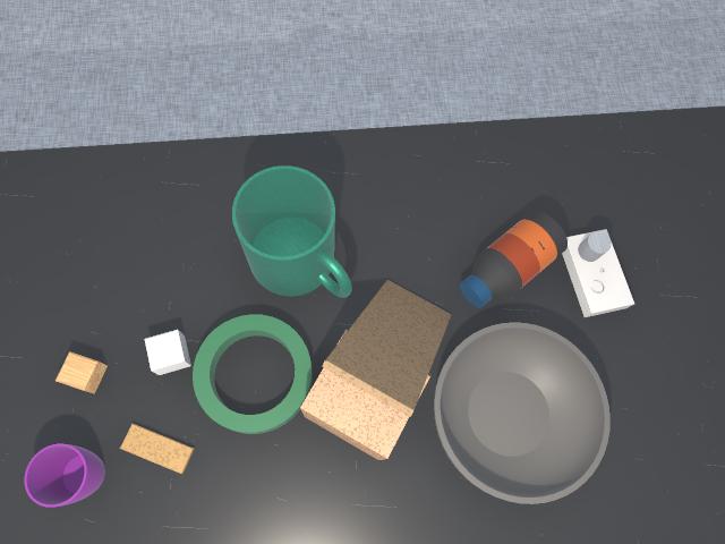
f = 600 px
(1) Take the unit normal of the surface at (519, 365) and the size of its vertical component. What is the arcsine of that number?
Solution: 61°
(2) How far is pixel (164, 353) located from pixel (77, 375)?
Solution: 0.077 metres
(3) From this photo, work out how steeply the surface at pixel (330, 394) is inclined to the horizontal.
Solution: 0°
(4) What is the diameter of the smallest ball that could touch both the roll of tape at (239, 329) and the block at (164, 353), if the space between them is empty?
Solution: 0.007 metres
